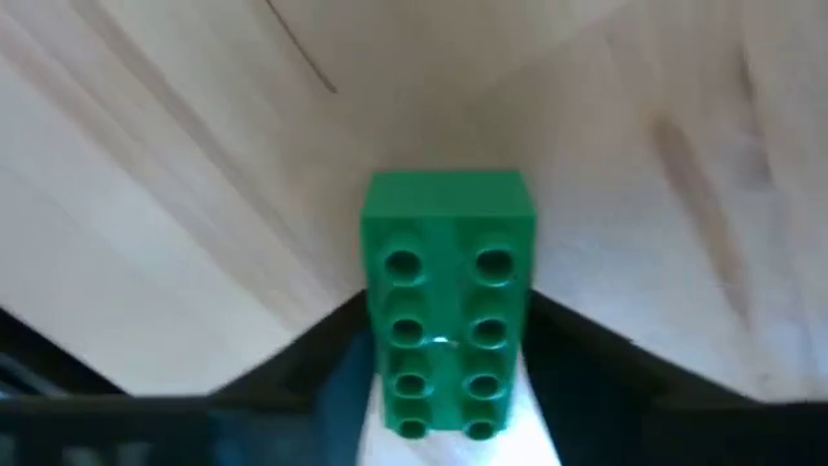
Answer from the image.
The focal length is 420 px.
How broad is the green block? ~3.1 cm.
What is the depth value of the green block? ~7.5 cm.
